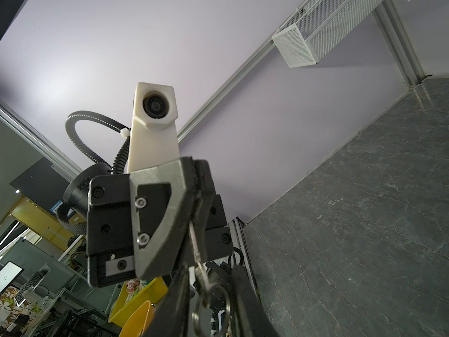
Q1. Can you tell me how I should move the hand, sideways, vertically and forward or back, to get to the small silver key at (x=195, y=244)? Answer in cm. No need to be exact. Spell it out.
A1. left: one centimetre, then up: two centimetres, then forward: zero centimetres

